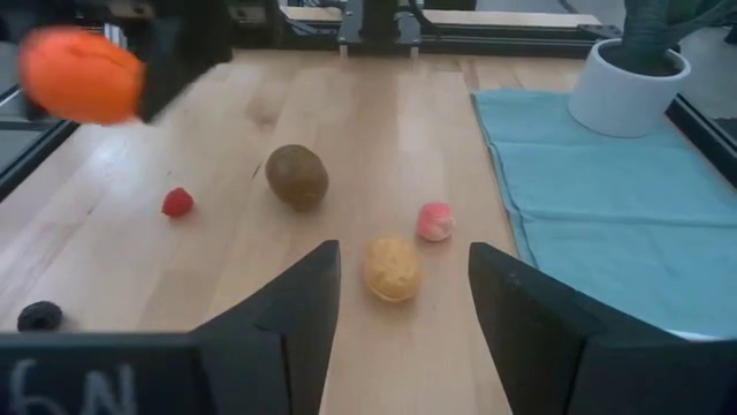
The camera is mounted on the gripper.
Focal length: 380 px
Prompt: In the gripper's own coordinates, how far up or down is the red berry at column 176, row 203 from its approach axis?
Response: You'd move 6.0cm down.

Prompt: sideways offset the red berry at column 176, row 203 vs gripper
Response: Probably 18.0cm left.

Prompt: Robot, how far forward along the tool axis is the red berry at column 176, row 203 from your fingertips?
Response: 21.5cm more.

